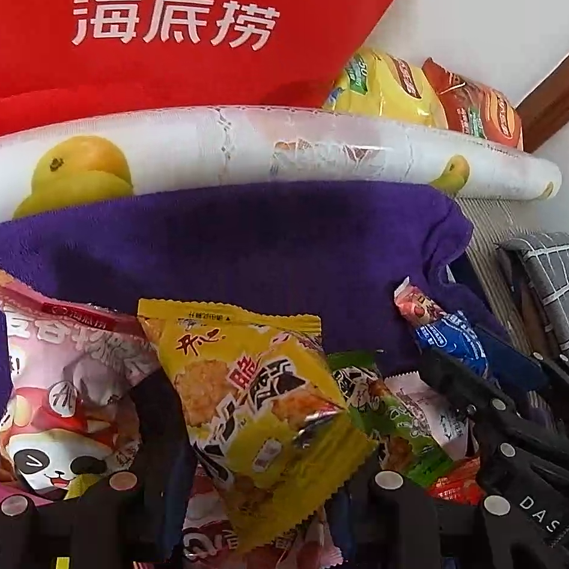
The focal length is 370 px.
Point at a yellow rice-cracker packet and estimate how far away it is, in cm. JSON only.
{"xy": [272, 432], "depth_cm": 8.2}
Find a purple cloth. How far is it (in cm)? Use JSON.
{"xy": [328, 250], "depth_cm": 20.4}
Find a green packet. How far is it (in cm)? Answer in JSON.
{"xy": [379, 410], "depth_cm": 13.4}
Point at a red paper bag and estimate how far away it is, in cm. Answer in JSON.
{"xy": [199, 20], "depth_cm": 12.8}
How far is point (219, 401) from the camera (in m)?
0.094
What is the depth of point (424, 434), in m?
0.127
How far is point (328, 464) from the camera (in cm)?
7.6
